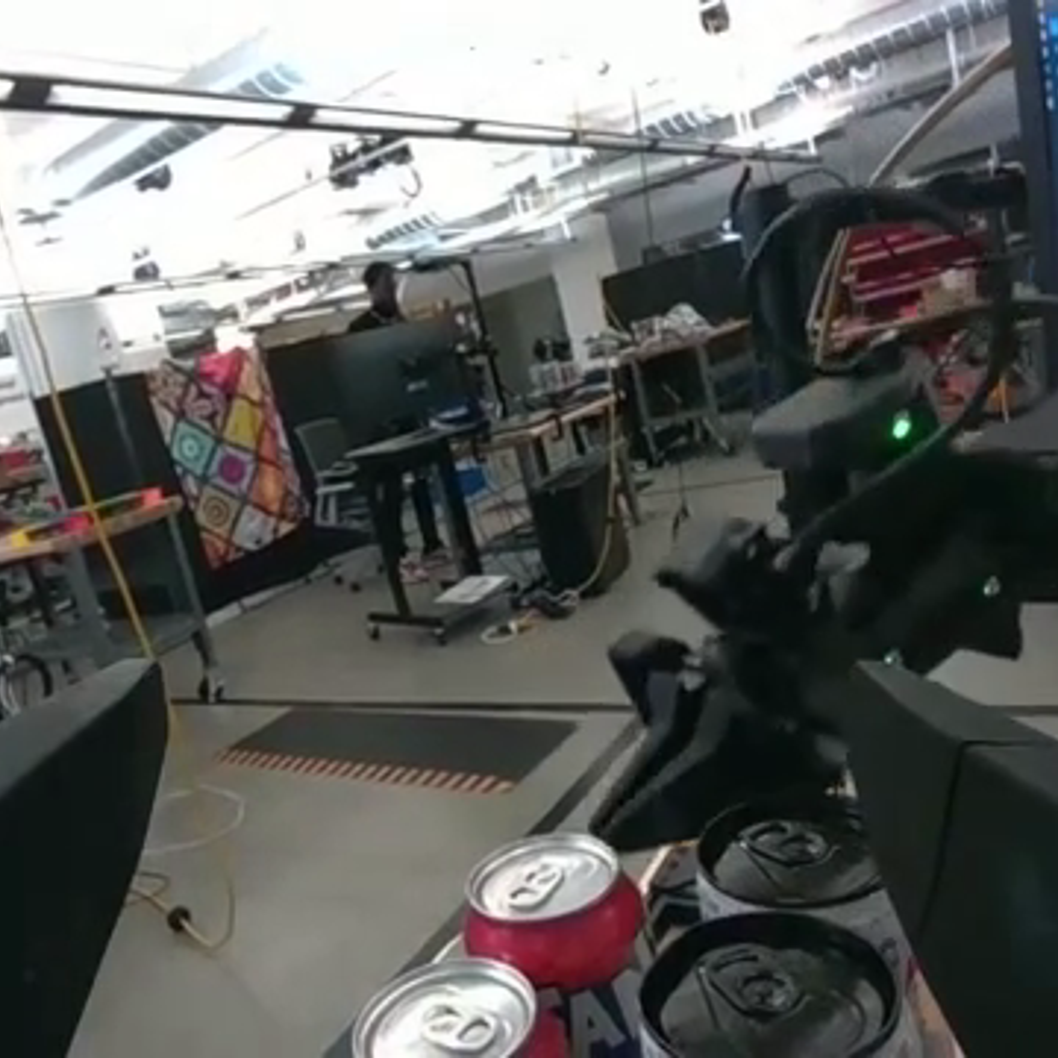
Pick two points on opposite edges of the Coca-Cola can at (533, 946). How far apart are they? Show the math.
Actual span: about 5.6 cm
Edge pixels: (465, 946), (639, 946)
Span in the image = 639 - 465 = 174 px
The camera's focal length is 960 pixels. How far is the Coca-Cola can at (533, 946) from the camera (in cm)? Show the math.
Distance = focal length * actual span / span in the image = 960 * 5.6 / 174 = 30.9 cm
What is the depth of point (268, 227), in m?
5.311
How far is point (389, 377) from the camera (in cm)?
432.1
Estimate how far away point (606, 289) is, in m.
5.377
